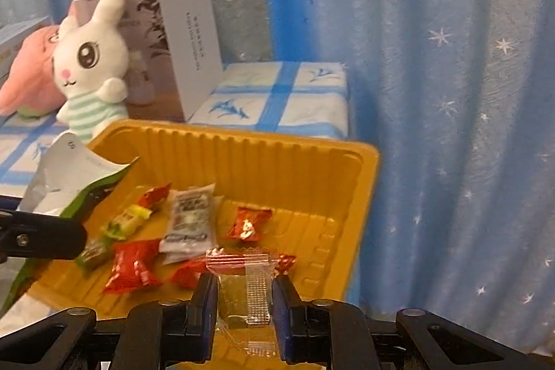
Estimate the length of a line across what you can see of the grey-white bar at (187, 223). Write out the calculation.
Physical size ≈ 4.0 cm
Edges: (167, 224), (213, 223)
Apparent size = √((213 − 167)² + (224 − 223)²) = 46 px
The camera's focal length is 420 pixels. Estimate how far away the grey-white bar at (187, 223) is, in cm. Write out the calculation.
Depth = focal length × physical size / apparent size = 420 × 4.0 / 46 = 36.5 cm
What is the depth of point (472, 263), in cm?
71.3
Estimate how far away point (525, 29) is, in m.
0.406
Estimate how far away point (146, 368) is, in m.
0.067
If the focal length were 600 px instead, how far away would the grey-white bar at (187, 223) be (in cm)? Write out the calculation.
Depth = focal length × physical size / apparent size = 600 × 4.0 / 46 = 52.2 cm
